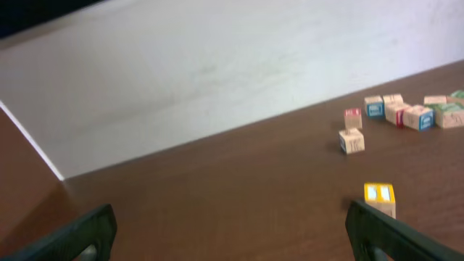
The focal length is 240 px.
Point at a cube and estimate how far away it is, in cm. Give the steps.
Location: (351, 138)
Edge pixels: (349, 129), (354, 152)
Span in the image = sqrt((354 - 349)^2 + (152 - 129)^2) = 24 px
Real span: about 4.0 cm
Depth = focal length * real span / span in the image = 240 * 4.0 / 24 = 40.0 cm
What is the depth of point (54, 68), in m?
0.570
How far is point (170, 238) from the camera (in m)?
0.361
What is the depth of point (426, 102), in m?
0.419
